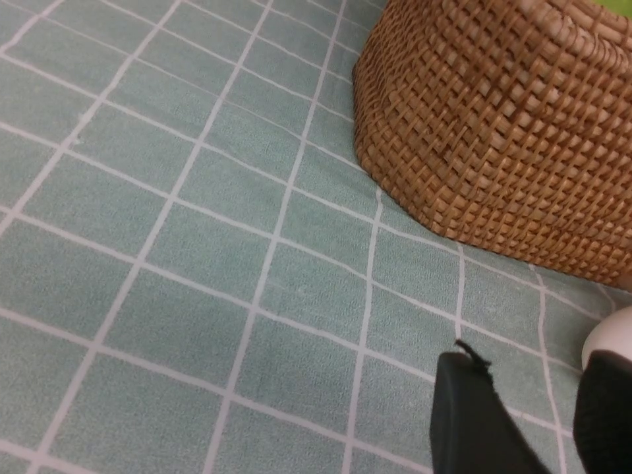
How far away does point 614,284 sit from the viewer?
0.35m

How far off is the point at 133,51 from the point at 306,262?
0.15m

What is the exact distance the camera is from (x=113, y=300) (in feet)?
0.70

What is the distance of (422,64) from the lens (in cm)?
29.5

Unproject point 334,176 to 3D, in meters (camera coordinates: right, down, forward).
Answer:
(0.010, -0.032, 0.316)

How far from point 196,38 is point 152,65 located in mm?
45

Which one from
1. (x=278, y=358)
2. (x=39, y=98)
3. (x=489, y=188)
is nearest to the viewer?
(x=278, y=358)

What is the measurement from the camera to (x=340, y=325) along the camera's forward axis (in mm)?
250

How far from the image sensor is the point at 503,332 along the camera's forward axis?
29.0cm

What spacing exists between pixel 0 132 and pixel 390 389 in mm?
191

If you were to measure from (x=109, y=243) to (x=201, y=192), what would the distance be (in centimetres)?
5.3

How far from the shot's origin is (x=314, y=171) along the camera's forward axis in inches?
12.25

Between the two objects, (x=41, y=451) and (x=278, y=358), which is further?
(x=278, y=358)

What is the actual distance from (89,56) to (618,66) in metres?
0.24

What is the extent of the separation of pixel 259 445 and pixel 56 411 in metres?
0.07

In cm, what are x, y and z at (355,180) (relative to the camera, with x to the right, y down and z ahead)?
(2.1, -3.0, 32.0)

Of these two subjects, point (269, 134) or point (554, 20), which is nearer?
point (554, 20)

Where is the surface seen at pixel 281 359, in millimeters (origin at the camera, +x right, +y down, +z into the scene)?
(-13, 47, 227)

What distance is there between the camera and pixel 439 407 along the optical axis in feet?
0.35

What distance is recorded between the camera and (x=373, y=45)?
365 millimetres

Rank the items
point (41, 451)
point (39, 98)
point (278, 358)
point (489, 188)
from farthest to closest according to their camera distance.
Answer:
1. point (489, 188)
2. point (39, 98)
3. point (278, 358)
4. point (41, 451)

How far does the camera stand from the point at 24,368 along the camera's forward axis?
0.609 feet

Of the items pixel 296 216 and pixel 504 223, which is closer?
pixel 296 216
